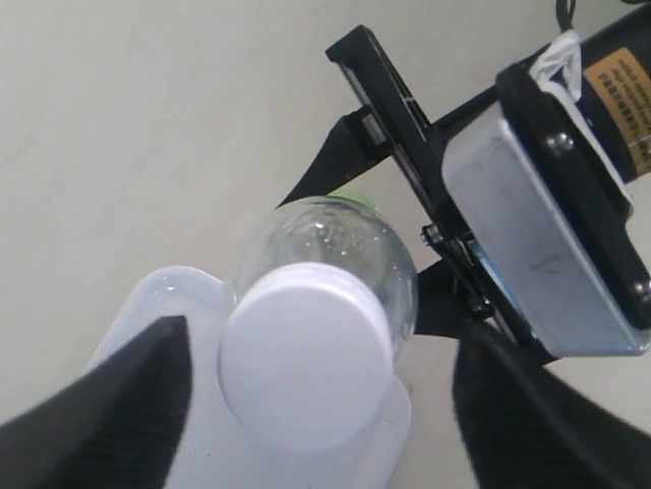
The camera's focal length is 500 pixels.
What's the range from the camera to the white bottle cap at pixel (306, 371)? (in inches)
4.2 in
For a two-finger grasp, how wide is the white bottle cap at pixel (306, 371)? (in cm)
3.7 cm
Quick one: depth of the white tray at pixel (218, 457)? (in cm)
30.9 cm
